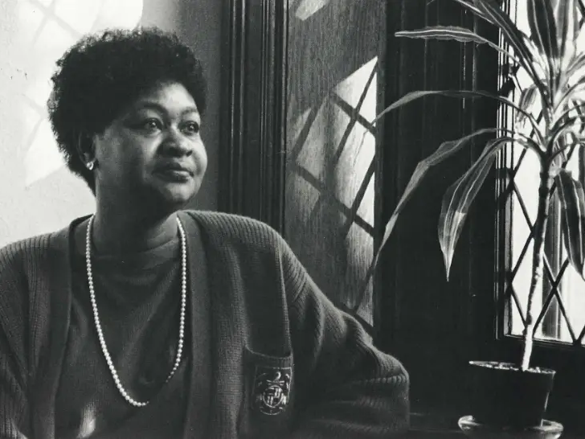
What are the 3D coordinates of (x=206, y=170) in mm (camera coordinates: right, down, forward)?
(-202, -114, 1724)

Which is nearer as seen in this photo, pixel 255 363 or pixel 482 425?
pixel 255 363

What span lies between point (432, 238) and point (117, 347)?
0.94 m

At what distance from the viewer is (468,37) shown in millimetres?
1526

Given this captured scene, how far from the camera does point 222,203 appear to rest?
1.73 metres

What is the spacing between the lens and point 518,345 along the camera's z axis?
5.56ft

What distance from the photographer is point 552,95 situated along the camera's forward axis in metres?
1.42

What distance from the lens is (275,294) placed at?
47.0 inches

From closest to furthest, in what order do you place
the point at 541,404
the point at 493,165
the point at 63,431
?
the point at 63,431, the point at 541,404, the point at 493,165

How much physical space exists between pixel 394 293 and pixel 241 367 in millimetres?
750

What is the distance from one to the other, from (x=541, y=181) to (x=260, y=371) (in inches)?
27.1

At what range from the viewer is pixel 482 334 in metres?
1.75

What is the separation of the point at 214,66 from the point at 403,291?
0.71m

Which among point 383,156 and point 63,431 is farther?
point 383,156

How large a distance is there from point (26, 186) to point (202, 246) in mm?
521

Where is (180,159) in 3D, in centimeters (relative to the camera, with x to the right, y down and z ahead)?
(-16, -9, 106)

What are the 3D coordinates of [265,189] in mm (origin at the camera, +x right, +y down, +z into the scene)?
(-64, -71, 1732)

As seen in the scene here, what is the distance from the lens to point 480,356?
69.0 inches

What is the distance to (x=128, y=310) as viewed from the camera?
1108mm

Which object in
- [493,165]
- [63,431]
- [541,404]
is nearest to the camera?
[63,431]

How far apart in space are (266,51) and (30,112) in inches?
22.1

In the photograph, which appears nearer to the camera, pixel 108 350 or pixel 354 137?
pixel 108 350

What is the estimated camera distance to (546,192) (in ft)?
4.68
